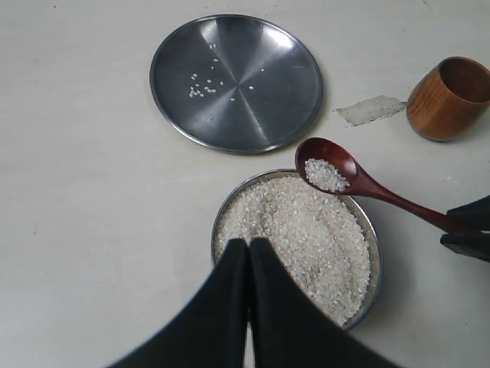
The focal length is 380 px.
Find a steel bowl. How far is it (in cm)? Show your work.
Position in the image: (223, 224)
Edge pixels: (227, 199), (378, 279)
Apparent span = √((378 − 227)² + (279 − 199)²) = 171 px
Real span ≈ 13.6 cm
Depth = focal length × real span / apparent span = 380 × 13.6 / 171 = 30.2 cm
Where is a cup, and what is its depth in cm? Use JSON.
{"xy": [451, 100], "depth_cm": 39.4}
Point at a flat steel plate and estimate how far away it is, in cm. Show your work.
Position in the image: (238, 80)
Edge pixels: (154, 56), (319, 111)
Apparent span = √((319 − 154)² + (111 − 56)²) = 174 px
Real span ≈ 20.3 cm
Depth = focal length × real span / apparent span = 380 × 20.3 / 174 = 44.3 cm
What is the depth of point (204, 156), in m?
0.401
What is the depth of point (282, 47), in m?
0.478
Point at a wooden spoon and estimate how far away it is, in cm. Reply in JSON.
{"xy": [331, 171], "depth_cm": 32.4}
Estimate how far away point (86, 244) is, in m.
0.341
